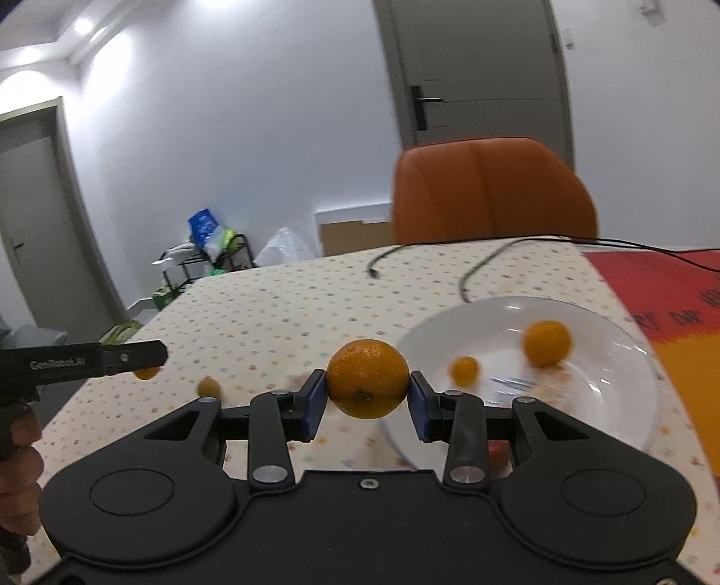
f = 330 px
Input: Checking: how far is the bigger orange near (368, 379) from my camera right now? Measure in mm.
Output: 124 millimeters
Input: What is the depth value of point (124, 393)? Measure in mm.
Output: 330 millimeters
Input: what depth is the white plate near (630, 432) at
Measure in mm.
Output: 156 millimeters
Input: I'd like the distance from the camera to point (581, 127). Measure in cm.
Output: 122.0 centimeters
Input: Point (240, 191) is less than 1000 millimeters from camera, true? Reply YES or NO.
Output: NO
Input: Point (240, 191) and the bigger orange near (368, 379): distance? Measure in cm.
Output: 197.1 centimeters
